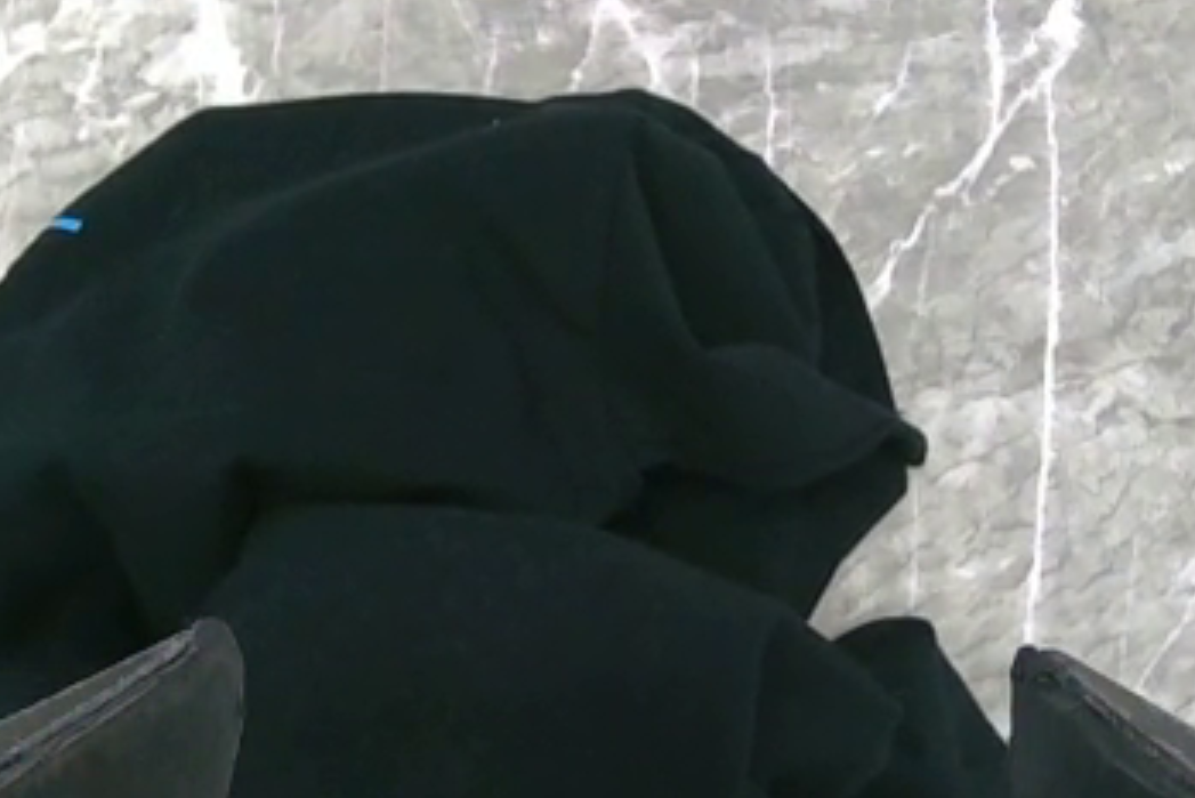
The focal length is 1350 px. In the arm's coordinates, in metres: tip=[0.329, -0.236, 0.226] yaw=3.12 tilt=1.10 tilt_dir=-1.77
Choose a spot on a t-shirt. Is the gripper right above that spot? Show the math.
T-shirt: pixel (439, 679)
Going straight down, the gripper lands at: (468, 707)
Offset right in the picture: about -0.006 m
Offset up in the picture: about 0.005 m
Picture right, in the arm's axes = (cos(yaw), sin(yaw)) = (cos(3.12), sin(3.12)) = (-1.000, 0.022)
Picture up, in the arm's axes = (-sin(yaw), cos(yaw)) = (-0.022, -1.000)
Move = offset right * picture right + offset up * picture up = -0.006 * (-1.000, 0.022) + 0.005 * (-0.022, -1.000) = (0.006, -0.005) m
Goal = tip + move = (0.329, -0.236) + (0.006, -0.005) = (0.335, -0.241) m
Distance to move = sqrt(0.006^2 + (-0.005)^2) = 0.008 m
Lined up (within 0.02 m)? 0.008 < 0.02, so yes
